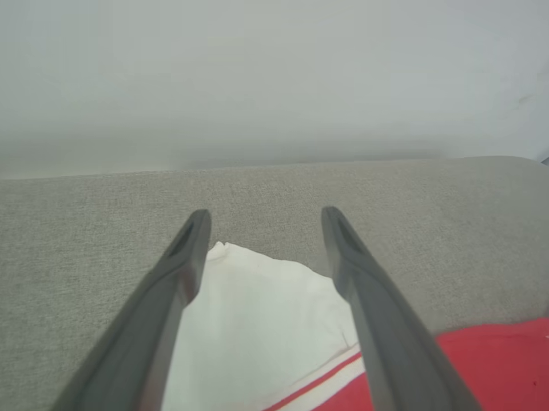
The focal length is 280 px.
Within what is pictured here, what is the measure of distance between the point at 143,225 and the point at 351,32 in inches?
13.09

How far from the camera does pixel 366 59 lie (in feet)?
1.245

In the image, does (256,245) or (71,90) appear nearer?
(256,245)

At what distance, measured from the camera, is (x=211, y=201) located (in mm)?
278

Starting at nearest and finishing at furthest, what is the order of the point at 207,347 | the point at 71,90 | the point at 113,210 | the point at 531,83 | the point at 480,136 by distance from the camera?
the point at 207,347 → the point at 113,210 → the point at 71,90 → the point at 531,83 → the point at 480,136

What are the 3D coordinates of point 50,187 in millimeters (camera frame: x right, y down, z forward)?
(-203, -16, 252)

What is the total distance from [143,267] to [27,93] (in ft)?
0.948

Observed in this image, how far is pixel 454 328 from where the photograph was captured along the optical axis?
0.837ft

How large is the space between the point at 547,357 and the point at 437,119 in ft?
1.341

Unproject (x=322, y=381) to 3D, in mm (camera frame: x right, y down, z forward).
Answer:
(35, 129, 207)

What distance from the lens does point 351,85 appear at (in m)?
0.413

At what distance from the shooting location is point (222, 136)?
0.450m

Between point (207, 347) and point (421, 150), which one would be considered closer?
point (207, 347)

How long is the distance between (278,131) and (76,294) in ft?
1.164

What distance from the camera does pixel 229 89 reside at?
1.247 ft

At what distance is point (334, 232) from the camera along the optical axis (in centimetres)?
9.1

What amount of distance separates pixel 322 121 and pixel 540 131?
22.41 inches

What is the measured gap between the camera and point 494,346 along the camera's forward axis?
0.828 ft

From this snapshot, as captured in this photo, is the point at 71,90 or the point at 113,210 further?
the point at 71,90

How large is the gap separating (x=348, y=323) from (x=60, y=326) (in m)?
0.213

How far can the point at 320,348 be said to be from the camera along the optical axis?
0.721 feet

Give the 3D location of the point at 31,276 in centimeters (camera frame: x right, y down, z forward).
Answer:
(-17.9, 5.3, 20.5)

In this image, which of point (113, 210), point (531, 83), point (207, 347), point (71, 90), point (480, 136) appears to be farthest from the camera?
point (480, 136)
